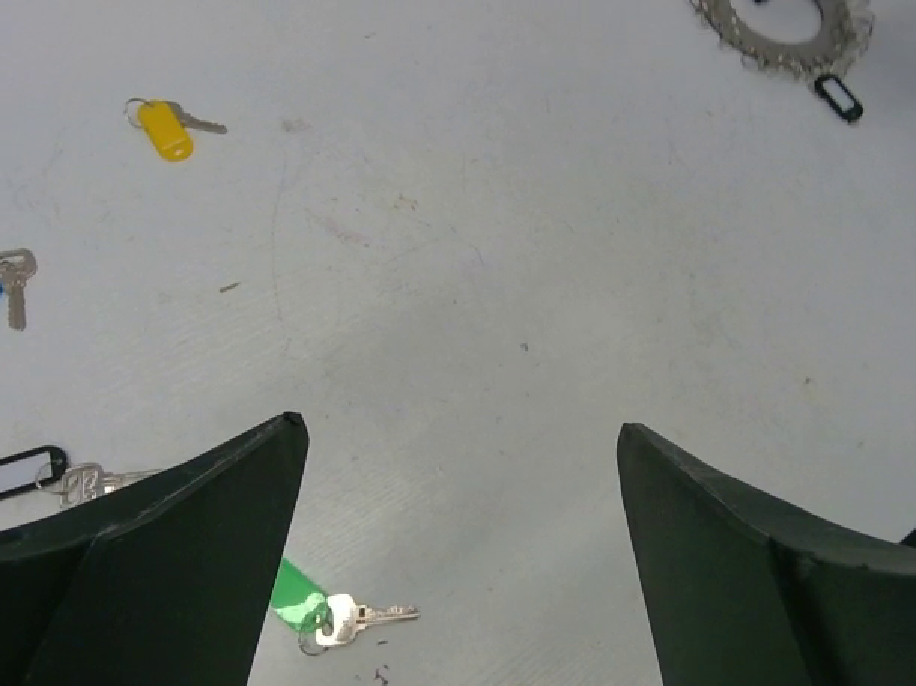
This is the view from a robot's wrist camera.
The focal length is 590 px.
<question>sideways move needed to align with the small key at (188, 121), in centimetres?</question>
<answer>Left: 19.6 cm.</answer>
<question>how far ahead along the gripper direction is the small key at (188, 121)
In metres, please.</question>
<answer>0.295 m.</answer>
